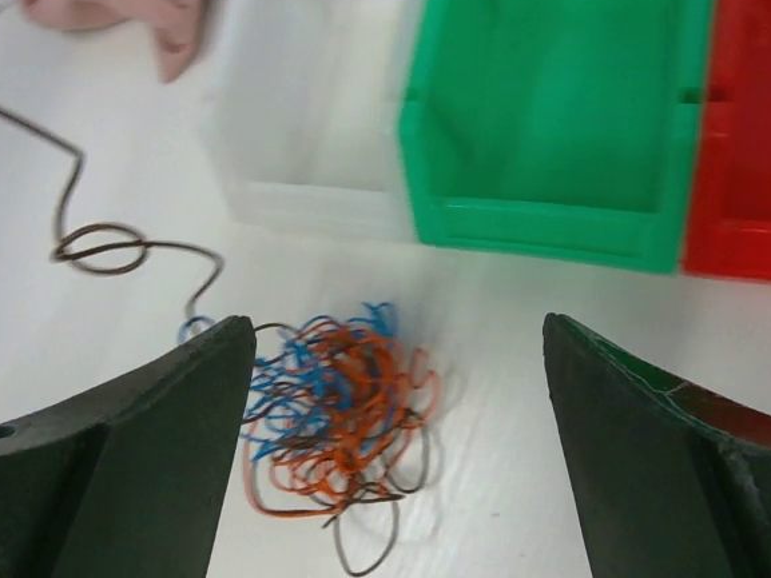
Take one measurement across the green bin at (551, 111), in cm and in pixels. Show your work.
True span ≈ 11.8 cm
Opposite edges: (412, 71), (699, 106)
Span in pixels = √((699 − 412)² + (106 − 71)²) = 289 px
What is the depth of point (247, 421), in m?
0.338
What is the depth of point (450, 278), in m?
0.314
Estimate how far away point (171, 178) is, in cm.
41.5
